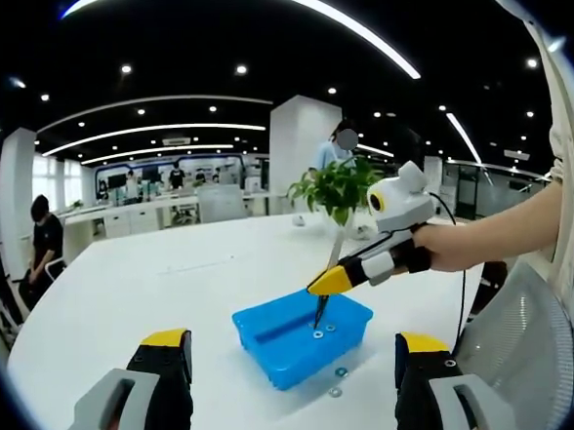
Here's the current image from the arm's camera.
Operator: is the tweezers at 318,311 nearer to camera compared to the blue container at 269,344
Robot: Yes.
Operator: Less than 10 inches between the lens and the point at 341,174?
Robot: No.
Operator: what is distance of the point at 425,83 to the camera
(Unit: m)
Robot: 2.198 metres.
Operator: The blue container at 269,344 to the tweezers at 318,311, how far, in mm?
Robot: 102 millimetres.
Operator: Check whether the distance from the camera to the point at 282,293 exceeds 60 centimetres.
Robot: No.
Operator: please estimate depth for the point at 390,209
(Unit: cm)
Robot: 22.0 centimetres.
